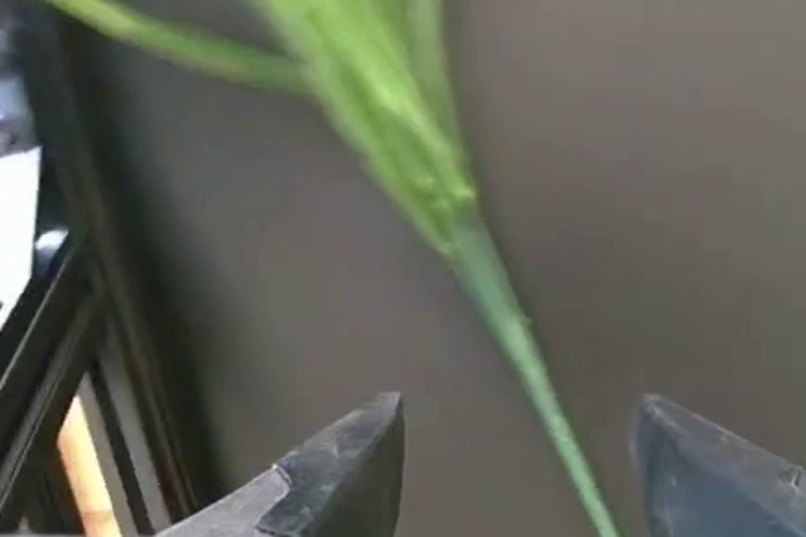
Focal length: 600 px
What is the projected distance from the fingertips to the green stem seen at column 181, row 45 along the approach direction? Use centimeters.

11.0cm forward.

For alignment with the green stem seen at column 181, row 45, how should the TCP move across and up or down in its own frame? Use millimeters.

Shift 102mm left and 73mm up.

